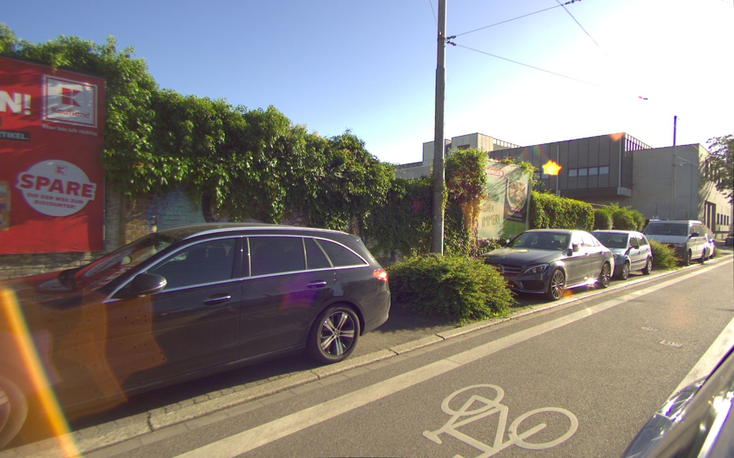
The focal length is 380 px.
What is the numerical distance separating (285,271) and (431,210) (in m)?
7.42

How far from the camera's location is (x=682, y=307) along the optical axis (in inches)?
284

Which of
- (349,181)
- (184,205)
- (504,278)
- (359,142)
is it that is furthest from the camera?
(359,142)

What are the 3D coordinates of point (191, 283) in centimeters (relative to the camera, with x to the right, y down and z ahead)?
(-207, 69, 461)

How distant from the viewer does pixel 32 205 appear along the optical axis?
211 inches

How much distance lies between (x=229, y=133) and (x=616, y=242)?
11.8 m

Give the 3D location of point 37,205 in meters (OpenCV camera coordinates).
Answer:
(-4.60, -0.26, 5.37)

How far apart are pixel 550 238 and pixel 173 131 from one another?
32.0 feet

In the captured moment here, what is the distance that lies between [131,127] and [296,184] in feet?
10.1

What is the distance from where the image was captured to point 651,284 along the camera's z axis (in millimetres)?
10193

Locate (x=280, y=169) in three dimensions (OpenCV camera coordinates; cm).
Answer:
(-164, -107, 762)

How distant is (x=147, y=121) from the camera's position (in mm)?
6189

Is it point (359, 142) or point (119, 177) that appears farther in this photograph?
point (359, 142)

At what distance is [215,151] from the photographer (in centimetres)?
685

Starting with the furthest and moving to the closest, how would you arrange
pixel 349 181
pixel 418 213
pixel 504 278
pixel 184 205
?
pixel 418 213 > pixel 349 181 > pixel 504 278 > pixel 184 205

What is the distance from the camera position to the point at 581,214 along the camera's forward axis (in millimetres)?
17700

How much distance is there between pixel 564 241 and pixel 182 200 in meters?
9.53

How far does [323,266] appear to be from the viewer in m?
4.14

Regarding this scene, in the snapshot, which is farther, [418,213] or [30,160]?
[418,213]

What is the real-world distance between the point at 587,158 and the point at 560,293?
2090 inches

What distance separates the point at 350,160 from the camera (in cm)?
891

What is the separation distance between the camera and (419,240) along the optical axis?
34.8 feet

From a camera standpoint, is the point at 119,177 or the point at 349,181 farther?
the point at 349,181
